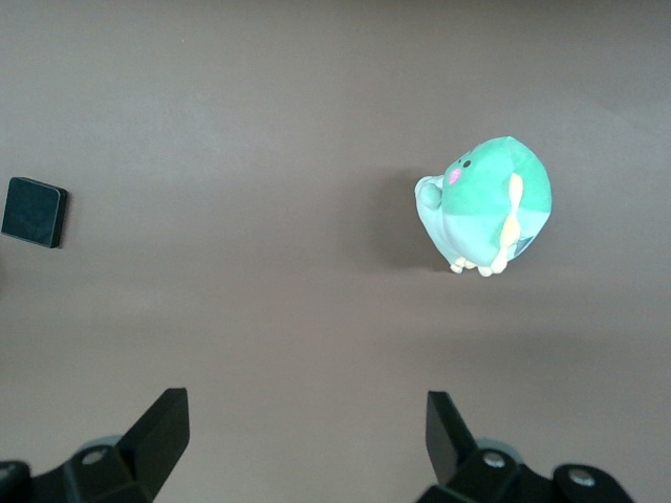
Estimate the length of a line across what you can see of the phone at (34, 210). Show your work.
Physical size: about 8.5 cm
Edges: (29, 241), (39, 182)
Size in the image = sqrt((39 - 29)^2 + (241 - 182)^2) = 60 px
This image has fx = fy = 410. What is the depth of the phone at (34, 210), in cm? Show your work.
Depth = focal length * physical size / size in the image = 410 * 8.5 / 60 = 58.1 cm
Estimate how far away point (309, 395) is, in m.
0.595
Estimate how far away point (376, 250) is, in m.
0.564
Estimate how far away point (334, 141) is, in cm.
54.6
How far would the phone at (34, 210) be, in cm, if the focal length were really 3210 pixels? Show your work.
Depth = focal length * physical size / size in the image = 3210 * 8.5 / 60 = 454.8 cm
